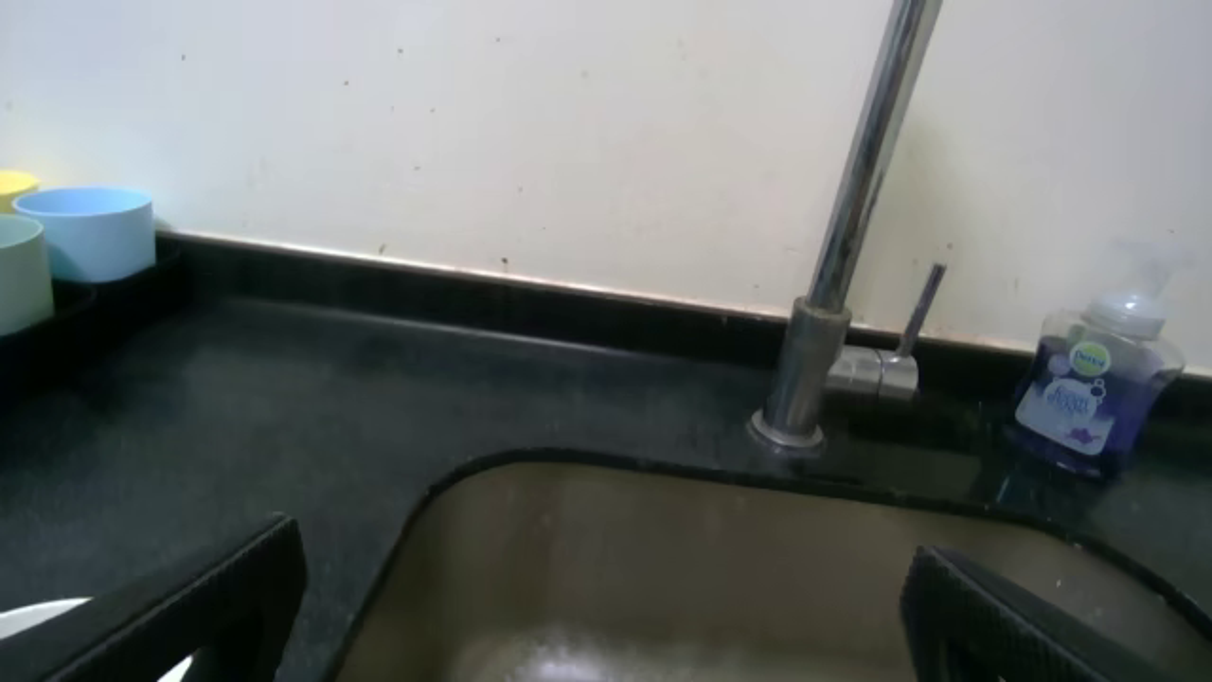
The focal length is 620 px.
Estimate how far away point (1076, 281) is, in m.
0.406
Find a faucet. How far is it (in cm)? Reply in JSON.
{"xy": [822, 362], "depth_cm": 33.5}
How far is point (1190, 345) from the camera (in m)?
0.421
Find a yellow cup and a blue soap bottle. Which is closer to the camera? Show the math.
Yellow cup: pixel (19, 182), depth ≈ 42.9 cm
Blue soap bottle: pixel (1105, 368), depth ≈ 34.3 cm
Comparison: 34.3 < 42.9
Answer: blue soap bottle
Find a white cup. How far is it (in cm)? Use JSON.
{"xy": [27, 302], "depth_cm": 34.7}
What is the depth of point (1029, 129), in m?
0.369
